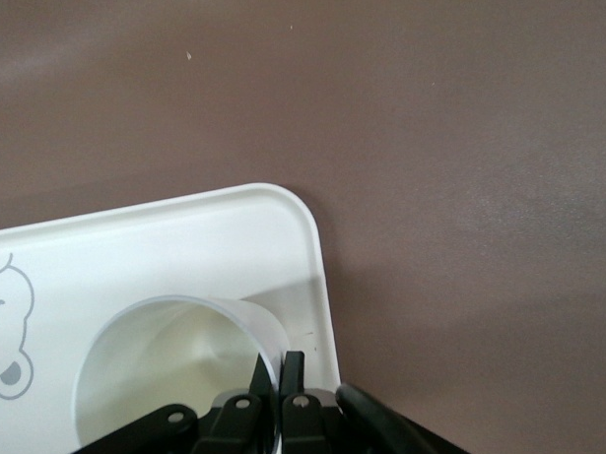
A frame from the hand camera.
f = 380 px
<question>Judging from the image, how far is pixel x=414, y=378 from the cup @ x=166, y=372?</question>
<answer>The cup @ x=166, y=372 lies at a distance from pixel x=414, y=378 of about 12.8 centimeters.</answer>
<question>The cup @ x=166, y=372 — depth?</question>
<answer>The camera sees the cup @ x=166, y=372 at a depth of 18.6 centimeters.</answer>
<question>Determine whether pixel x=206, y=110 or pixel x=187, y=348 is closer to the camera.</question>
<answer>Between pixel x=206, y=110 and pixel x=187, y=348, the lens is nearest to pixel x=187, y=348.</answer>
<question>Estimate the distance that separates pixel x=206, y=110 and pixel x=243, y=214.</question>
<answer>The real-world distance between pixel x=206, y=110 and pixel x=243, y=214 is approximately 6.9 centimeters.</answer>
<question>Is the distance from the camera to pixel x=28, y=380 greater than the distance to pixel x=584, y=45?</question>
<answer>yes</answer>
<question>How long would a straight line from pixel x=187, y=348 to pixel x=28, y=380 be?</question>
<answer>Measured in 3D, the distance from pixel x=187, y=348 to pixel x=28, y=380 is 11.8 centimeters.</answer>
